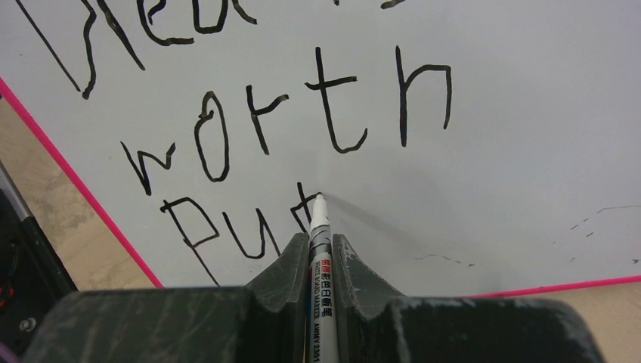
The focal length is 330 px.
Ranking the white marker at (320, 226) and pixel (231, 180) by distance from the camera, which comes out farther?
(A) the white marker at (320, 226)
(B) pixel (231, 180)
B
How far away from the viewer does pixel (239, 271) sit?
(A) 23.4 cm
(B) 47.8 cm
(C) 11.4 cm
A
In terms of distance to the camera, which is greater: pixel (30, 216) or pixel (76, 313)?
(A) pixel (76, 313)
(B) pixel (30, 216)
B
How far is pixel (42, 80) from me, looking through this camera?
(A) 15.7 cm
(B) 3.9 cm
(C) 7.8 cm
(D) 2.0 cm
A
Say whether pixel (554, 246) is located less than 30 cm from the camera that shot this.
(A) No
(B) Yes
B
Pixel (131, 240) is how far from the camera?
(A) 21.7 cm
(B) 6.6 cm
(C) 12.0 cm
A
